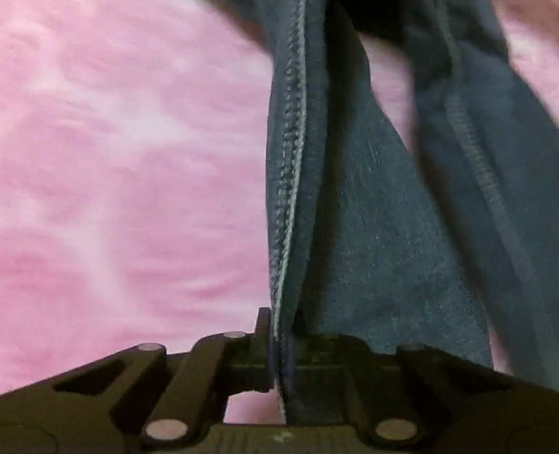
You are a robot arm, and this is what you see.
Query: Distance of pixel (526,14) from the lens? Report lengths in centimetres. Answer in a sentence.
Result: The depth is 26.4 cm.
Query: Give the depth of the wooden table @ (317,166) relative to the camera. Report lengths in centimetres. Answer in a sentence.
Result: I don't see the wooden table anywhere in the frame.
Query: I'd like the distance from the camera to pixel (151,215). Report lengths in centimetres. Tell me briefly.
Result: About 23.3 cm.
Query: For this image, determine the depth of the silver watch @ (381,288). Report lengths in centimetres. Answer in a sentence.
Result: I can't see the silver watch here.
